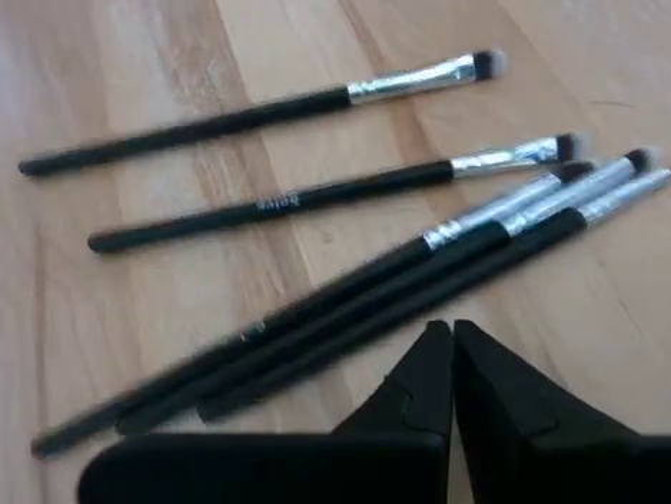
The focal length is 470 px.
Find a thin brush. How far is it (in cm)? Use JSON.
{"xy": [478, 66], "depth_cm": 14.5}
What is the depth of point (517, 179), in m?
0.13
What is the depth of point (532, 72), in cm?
14.6
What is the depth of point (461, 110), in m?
0.14
